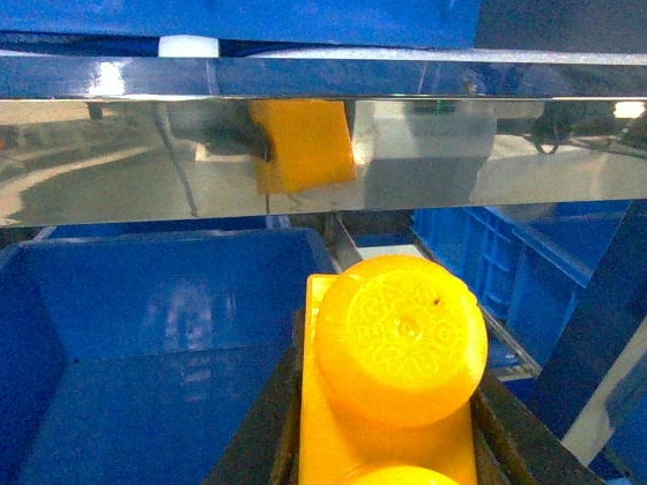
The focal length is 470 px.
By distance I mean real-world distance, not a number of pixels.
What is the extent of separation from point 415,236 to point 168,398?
66.9 centimetres

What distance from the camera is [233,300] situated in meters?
0.605

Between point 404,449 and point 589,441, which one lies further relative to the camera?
point 589,441

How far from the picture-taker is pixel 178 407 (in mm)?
540

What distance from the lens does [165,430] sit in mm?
512

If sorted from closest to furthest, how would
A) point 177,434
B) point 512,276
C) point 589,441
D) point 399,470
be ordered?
point 399,470 < point 589,441 < point 177,434 < point 512,276

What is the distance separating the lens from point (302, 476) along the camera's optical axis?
69 mm

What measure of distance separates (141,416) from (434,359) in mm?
542

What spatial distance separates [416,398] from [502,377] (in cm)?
66.8

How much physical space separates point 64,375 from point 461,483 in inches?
24.81

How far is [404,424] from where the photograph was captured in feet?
0.231

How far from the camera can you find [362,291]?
7.5cm

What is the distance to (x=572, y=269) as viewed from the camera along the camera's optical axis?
50.2 centimetres

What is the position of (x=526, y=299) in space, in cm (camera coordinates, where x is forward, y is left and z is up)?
(62.2, -27.5, -7.8)

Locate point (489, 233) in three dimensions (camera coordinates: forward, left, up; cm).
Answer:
(70.4, -25.2, 1.3)

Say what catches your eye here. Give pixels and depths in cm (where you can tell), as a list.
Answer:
- shiny steel rail (126,148)
- yellow block (385,438): 7.3 cm

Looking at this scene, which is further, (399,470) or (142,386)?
(142,386)

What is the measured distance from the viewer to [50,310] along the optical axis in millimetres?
567
